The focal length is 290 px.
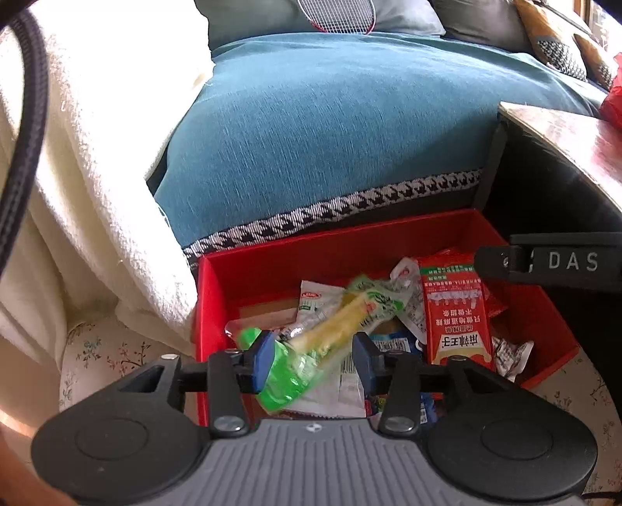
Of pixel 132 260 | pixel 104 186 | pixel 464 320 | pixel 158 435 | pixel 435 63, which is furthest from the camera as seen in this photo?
pixel 435 63

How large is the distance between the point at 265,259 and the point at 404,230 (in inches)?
5.18

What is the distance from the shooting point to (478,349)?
201mm

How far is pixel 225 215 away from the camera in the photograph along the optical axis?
0.722 feet

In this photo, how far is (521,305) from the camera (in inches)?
8.56

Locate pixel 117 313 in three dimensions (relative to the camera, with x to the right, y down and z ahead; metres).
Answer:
(-0.222, 0.049, 0.273)

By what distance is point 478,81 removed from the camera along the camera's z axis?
0.810 ft

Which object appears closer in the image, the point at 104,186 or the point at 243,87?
the point at 104,186

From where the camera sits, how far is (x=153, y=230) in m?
0.18

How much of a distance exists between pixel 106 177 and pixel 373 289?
237 millimetres

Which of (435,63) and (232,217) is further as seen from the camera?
(435,63)

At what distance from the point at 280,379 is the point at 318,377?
30 mm

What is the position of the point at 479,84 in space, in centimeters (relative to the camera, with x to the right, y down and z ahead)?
(19.3, -21.6, 24.3)

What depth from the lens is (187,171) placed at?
7.98 inches

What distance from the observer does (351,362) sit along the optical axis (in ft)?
0.69

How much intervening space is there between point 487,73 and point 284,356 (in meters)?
0.44

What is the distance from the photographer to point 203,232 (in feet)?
0.73

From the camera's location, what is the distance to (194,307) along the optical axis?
8.05 inches

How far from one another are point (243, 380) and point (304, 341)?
117mm

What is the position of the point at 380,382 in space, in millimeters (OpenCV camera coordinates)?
(24, 40, 95)

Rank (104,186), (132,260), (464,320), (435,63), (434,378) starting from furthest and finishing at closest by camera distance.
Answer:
(435,63)
(464,320)
(132,260)
(104,186)
(434,378)

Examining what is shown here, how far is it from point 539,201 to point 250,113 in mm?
298

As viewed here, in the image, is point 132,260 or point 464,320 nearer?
point 132,260
